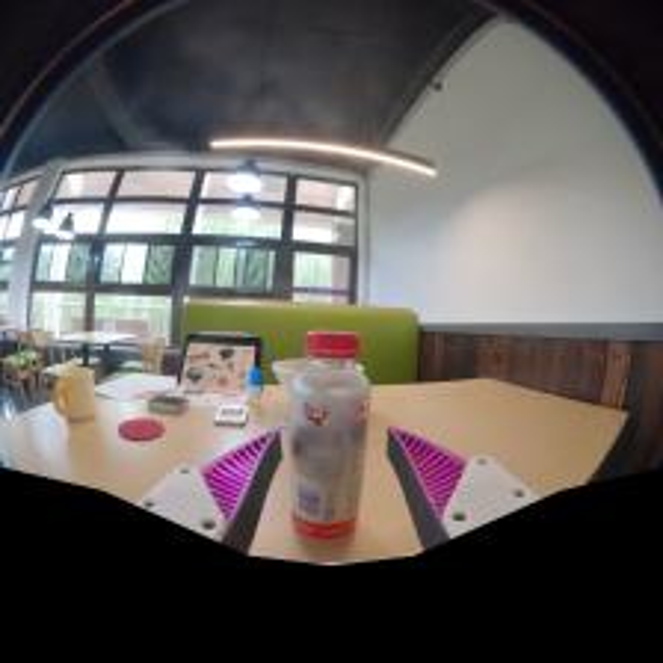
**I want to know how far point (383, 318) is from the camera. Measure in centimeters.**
143

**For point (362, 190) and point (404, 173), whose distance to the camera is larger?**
point (362, 190)

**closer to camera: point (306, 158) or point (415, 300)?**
point (415, 300)

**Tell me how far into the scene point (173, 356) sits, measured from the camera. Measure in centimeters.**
250

